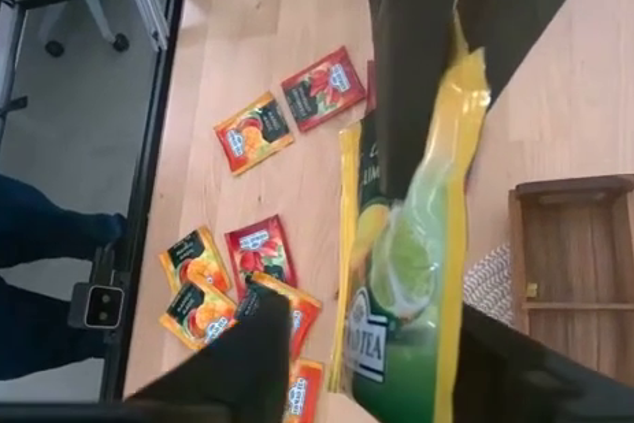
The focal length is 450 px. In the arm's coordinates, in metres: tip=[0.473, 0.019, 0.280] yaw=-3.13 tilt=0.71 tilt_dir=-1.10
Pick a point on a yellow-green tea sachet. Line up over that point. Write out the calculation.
Yellow-green tea sachet: pixel (407, 273)
Going straight down, the gripper lands at: (351, 318)
Error right in the picture ≈ 0.017 m
Error up in the picture ≈ 0.006 m
Picture right, in the arm's axes = (cos(yaw), sin(yaw)) = (cos(-3.13), sin(-3.13)) = (-1.000, -0.012)
Picture up, in the arm's axes = (-sin(yaw), cos(yaw)) = (0.012, -1.000)
Move = error right * picture right + error up * picture up = 0.017 * (-1.000, -0.012) + 0.006 * (0.012, -1.000) = (-0.017, -0.006) m
Goal = tip + move = (0.473, 0.019) + (-0.017, -0.006) = (0.456, 0.013) m
Length of the move = sqrt((-0.017)^2 + (-0.006)^2) = 0.018 m
Lined up to begin with (within 0.02 m)? 0.018 < 0.02, so yes
